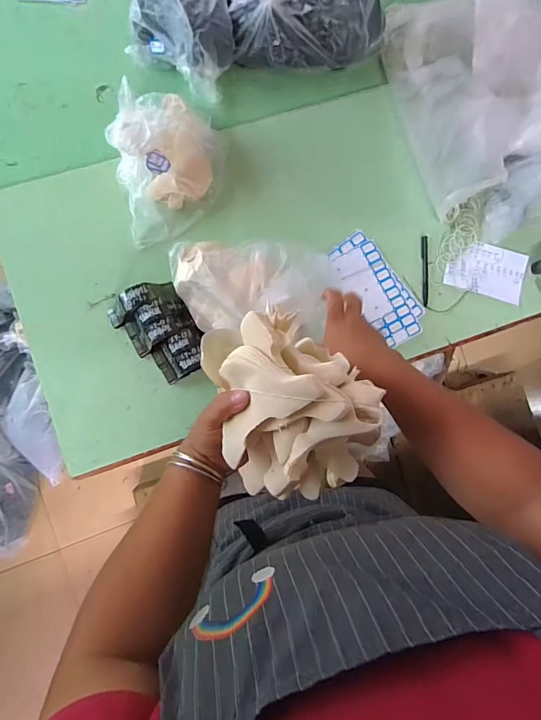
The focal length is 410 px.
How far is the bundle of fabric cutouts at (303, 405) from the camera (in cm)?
38.4
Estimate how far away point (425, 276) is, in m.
0.776
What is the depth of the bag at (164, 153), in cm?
68.5
